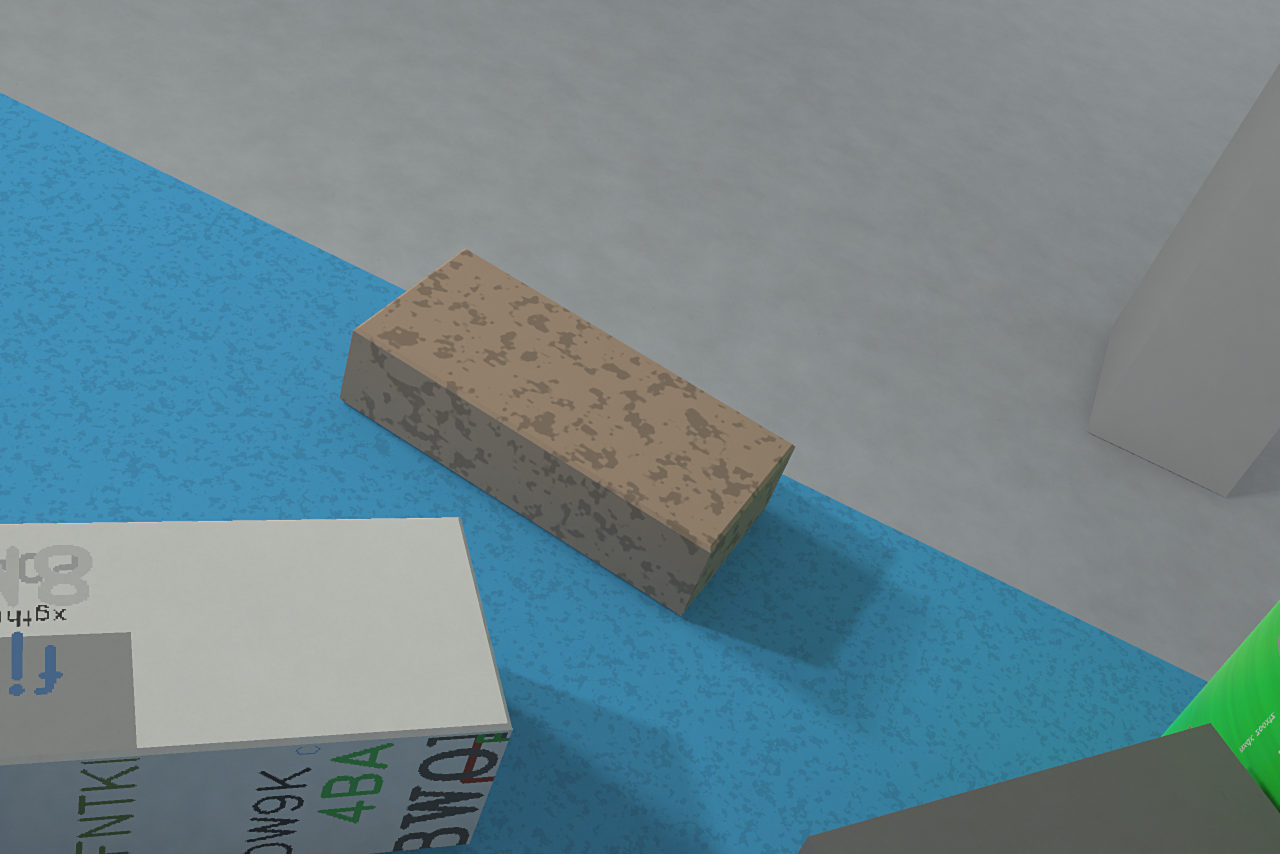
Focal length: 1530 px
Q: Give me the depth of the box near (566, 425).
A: 31.6 cm
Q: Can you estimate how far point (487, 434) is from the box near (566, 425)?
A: 1.6 cm
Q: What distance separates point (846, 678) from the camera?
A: 31.7 cm
